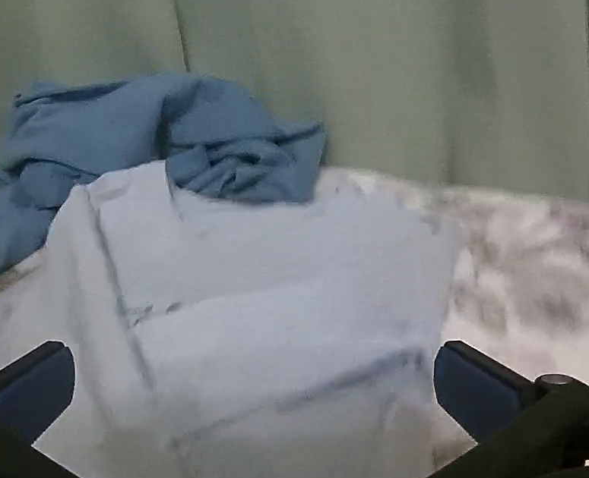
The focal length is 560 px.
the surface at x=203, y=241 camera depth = 0.42 metres
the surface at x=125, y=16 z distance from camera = 0.57 metres
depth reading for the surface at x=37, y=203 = 0.47 metres
